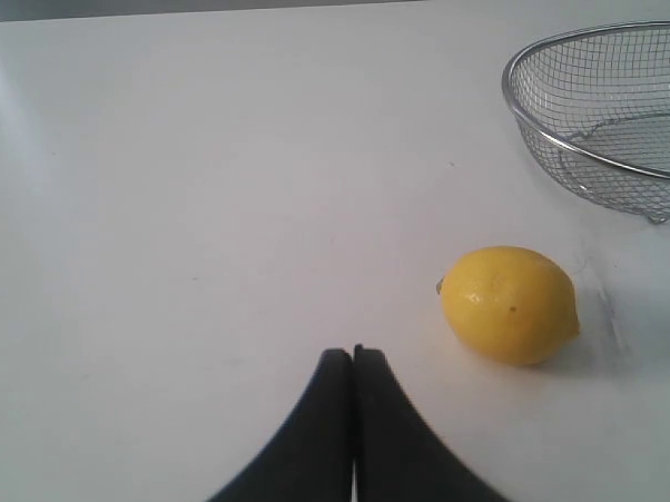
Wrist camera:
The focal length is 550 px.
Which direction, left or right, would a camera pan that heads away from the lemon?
left

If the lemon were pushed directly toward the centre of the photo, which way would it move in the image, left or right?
left

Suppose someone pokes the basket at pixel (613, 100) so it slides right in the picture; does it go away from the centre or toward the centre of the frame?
away from the centre

